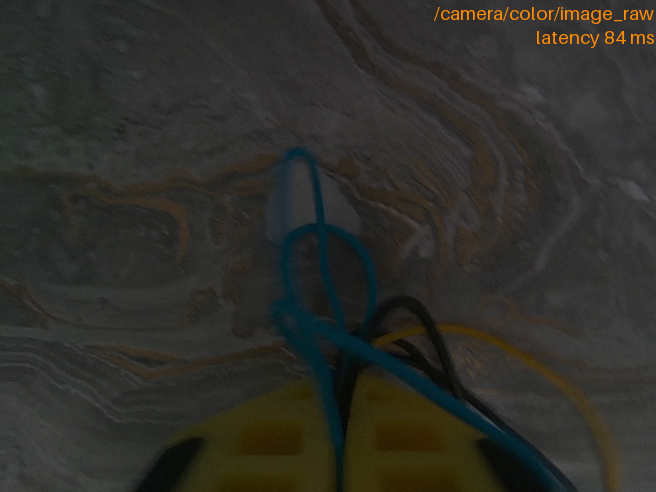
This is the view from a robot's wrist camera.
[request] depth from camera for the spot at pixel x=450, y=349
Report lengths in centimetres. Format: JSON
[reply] {"value_cm": 9.5}
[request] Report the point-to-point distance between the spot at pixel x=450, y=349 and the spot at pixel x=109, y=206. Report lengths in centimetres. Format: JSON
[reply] {"value_cm": 8.5}
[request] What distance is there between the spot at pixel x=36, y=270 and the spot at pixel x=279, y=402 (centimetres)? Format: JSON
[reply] {"value_cm": 6.4}
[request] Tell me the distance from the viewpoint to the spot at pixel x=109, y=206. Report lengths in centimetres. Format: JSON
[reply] {"value_cm": 9.0}
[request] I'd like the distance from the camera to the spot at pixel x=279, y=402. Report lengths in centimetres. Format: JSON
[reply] {"value_cm": 7.6}
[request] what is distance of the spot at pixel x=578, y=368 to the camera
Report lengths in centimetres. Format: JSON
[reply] {"value_cm": 9.7}
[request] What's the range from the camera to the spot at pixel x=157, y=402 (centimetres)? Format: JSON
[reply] {"value_cm": 9.4}
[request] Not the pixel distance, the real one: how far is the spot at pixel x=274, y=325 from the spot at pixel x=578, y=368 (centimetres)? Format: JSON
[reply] {"value_cm": 7.4}
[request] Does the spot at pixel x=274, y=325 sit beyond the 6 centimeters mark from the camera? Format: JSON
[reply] {"value": true}
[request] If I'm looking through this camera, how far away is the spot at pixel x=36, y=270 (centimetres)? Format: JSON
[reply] {"value_cm": 9.1}
